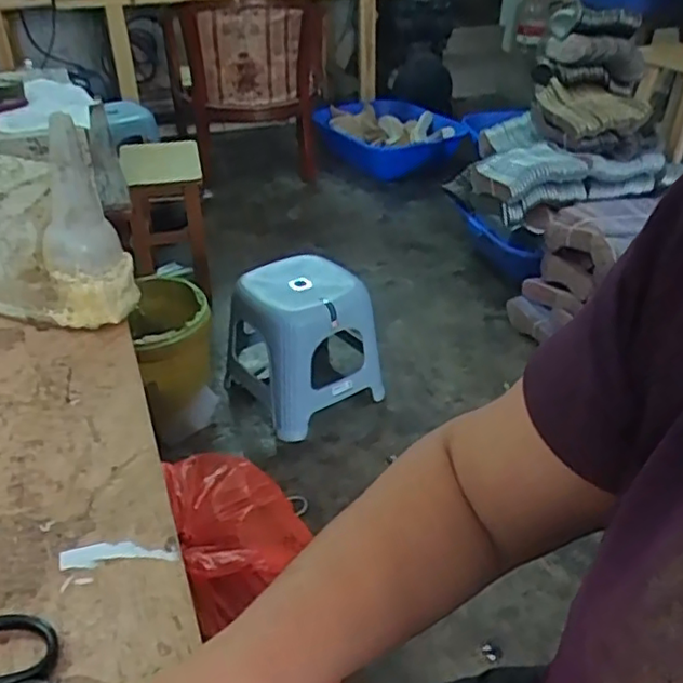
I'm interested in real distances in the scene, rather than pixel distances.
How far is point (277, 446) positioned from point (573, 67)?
1366 mm

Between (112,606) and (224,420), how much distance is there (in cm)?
122.6

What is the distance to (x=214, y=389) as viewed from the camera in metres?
1.65

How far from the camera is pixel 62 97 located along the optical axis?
114.1 cm

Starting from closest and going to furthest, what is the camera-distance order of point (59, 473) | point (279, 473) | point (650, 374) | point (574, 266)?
1. point (650, 374)
2. point (59, 473)
3. point (279, 473)
4. point (574, 266)

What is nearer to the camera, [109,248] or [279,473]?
[109,248]

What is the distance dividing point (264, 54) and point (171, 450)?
1586mm

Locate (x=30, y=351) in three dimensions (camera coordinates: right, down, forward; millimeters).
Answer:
(-285, 9, 636)

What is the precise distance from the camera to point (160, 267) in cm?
214.6

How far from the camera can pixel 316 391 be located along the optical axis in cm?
155.7

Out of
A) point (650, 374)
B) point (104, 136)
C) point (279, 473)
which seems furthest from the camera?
point (104, 136)

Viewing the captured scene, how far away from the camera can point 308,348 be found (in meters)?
1.51

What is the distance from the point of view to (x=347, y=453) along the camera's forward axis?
1508mm

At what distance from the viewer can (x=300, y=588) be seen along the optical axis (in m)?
0.37

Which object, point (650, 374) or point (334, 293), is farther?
point (334, 293)

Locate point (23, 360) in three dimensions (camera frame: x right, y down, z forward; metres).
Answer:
(-0.286, 0.017, 0.623)

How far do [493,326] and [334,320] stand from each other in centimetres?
70.9

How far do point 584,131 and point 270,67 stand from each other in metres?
1.20

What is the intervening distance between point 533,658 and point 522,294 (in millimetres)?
1064

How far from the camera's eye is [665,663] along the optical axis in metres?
0.21

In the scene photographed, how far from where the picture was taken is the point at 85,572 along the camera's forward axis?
0.43 m

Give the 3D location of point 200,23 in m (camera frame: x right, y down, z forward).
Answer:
(-0.490, -1.105, 2.410)

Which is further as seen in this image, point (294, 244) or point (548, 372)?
point (294, 244)
